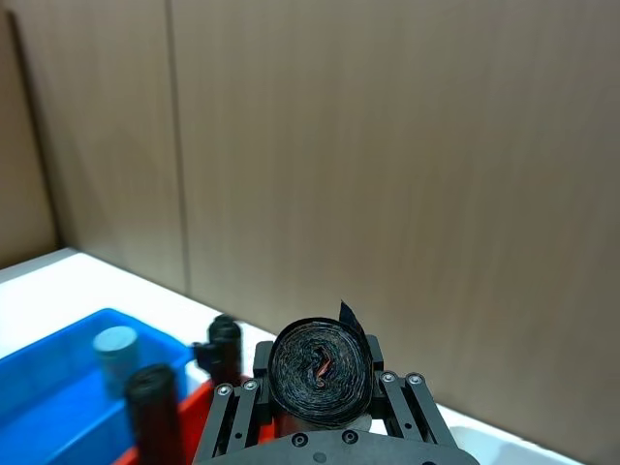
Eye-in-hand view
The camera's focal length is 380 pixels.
> What is the distance between the camera and point (242, 62)? Report lengths in centimetres.
50.2 cm
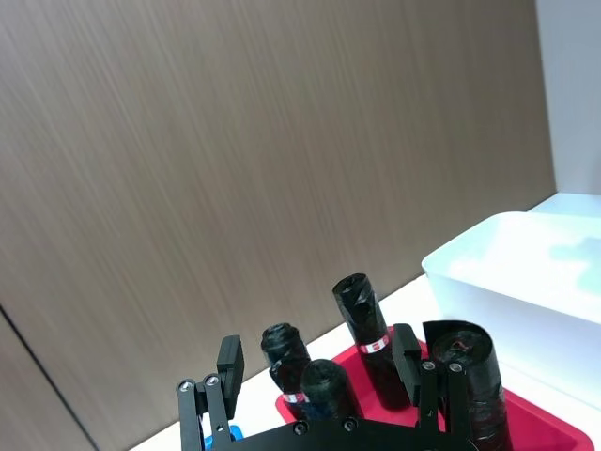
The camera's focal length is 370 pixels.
> What is the distance between the camera and point (158, 299)? Report lengths in centimetres.
50.6 cm
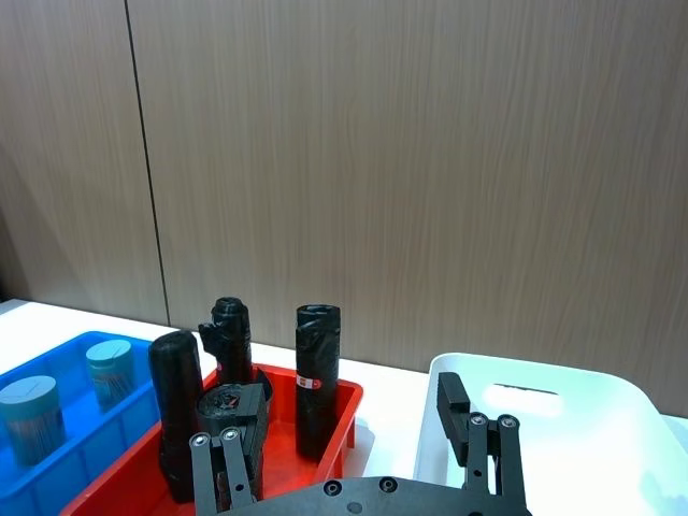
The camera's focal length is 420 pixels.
> What is the distance between the camera and point (140, 447)? Report lengths in centimetres.
37.4 cm
